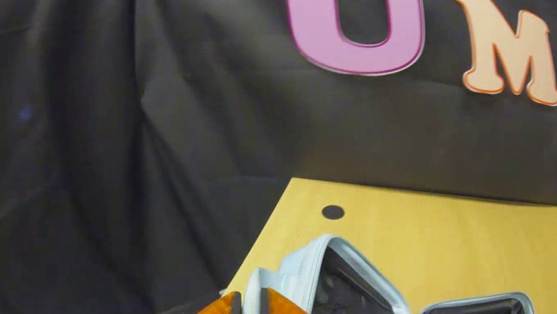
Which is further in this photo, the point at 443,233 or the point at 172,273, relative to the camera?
the point at 172,273

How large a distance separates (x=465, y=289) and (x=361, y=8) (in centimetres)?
64.5

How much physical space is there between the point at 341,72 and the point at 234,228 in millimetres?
641

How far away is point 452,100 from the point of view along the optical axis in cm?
48.3

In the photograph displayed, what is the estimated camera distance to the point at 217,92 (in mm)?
648

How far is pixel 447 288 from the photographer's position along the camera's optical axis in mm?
344

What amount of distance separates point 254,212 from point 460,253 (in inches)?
23.87

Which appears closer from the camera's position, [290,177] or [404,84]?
[404,84]

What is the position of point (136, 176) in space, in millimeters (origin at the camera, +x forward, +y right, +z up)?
(630, -381, -51)

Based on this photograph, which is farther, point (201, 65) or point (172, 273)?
point (172, 273)

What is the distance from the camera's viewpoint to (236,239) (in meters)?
0.863

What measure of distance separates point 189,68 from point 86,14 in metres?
0.337

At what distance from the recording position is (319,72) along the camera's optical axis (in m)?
0.551

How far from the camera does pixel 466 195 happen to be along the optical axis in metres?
0.581

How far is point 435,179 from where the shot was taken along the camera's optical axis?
23.37 inches

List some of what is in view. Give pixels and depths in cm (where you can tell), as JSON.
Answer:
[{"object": "lid handle", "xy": [251, 285]}, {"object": "wooden table", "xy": [468, 244], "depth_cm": 43.1}]

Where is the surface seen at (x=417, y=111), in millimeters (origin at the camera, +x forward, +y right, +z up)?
(527, 316, 123)

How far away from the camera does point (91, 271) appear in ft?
1.560
